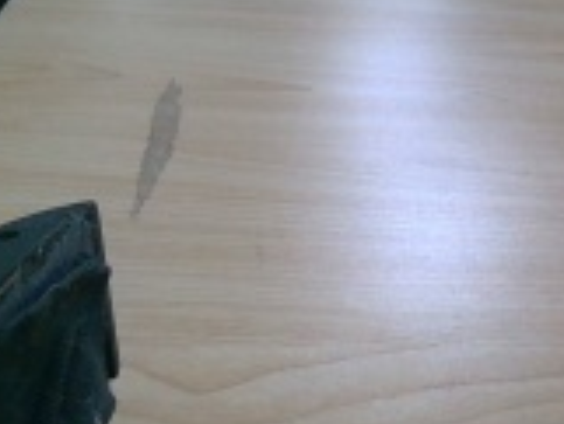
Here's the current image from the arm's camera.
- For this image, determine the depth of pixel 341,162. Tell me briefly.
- Roughly 258 mm.
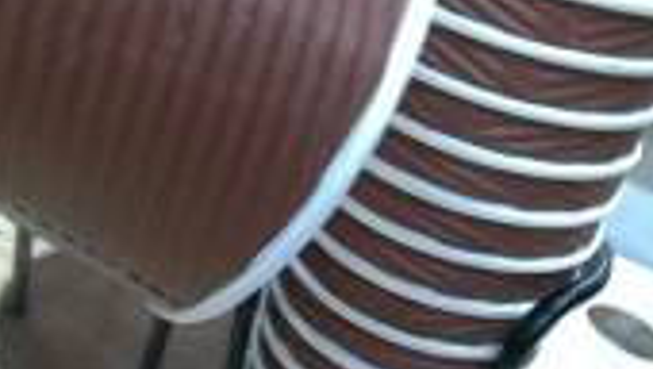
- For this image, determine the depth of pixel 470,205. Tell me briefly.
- Roughly 200 mm.
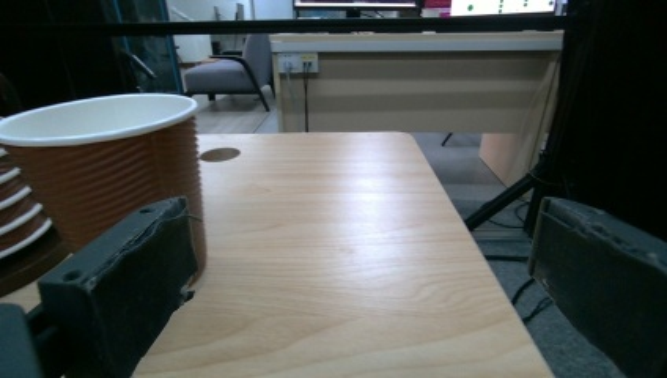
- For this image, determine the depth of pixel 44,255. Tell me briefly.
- Roughly 228 mm.
